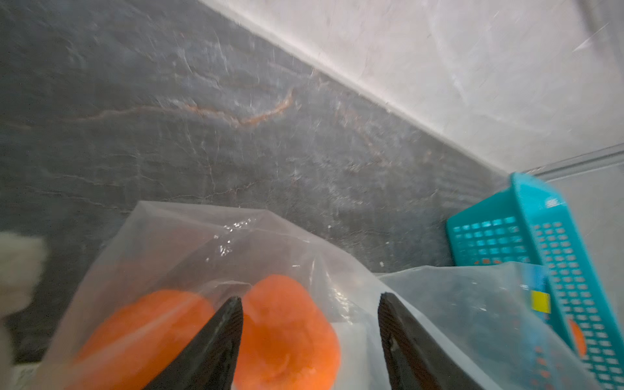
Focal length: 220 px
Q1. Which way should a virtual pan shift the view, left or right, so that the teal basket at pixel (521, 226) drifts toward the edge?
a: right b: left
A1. b: left

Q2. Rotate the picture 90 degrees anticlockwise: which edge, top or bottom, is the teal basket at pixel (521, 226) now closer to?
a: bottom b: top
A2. b: top

